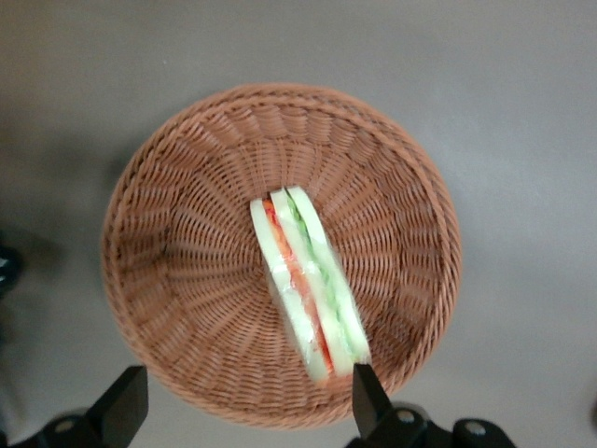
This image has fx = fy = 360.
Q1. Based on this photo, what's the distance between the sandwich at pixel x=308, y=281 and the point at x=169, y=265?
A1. about 15.1 centimeters

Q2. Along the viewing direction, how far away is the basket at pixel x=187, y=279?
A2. about 33.8 centimeters

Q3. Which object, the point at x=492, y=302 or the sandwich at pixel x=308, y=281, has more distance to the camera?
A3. the point at x=492, y=302

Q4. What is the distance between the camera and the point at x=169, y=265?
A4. about 33.7 centimeters

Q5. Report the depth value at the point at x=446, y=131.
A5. about 32.5 centimeters

